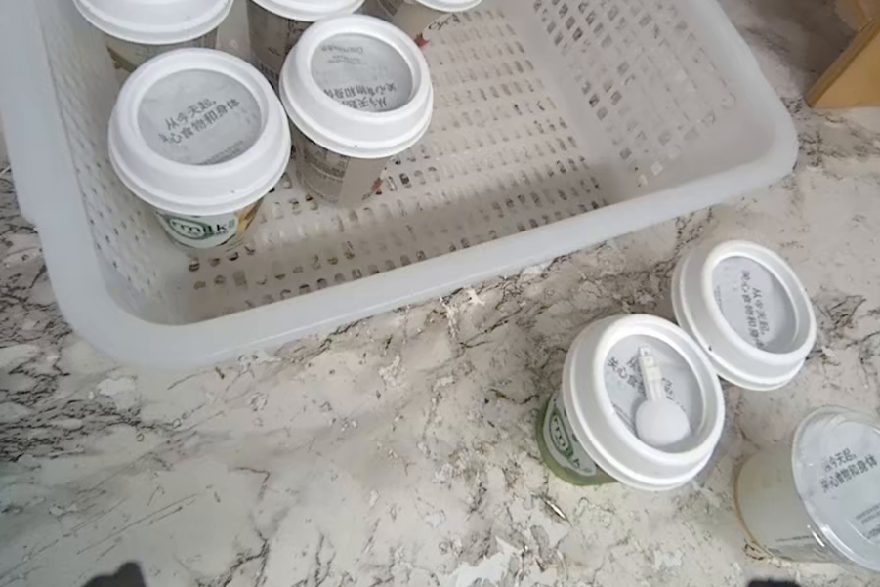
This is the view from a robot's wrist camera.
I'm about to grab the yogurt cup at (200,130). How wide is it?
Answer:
6.5 cm
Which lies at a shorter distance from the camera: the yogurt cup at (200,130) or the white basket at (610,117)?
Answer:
the yogurt cup
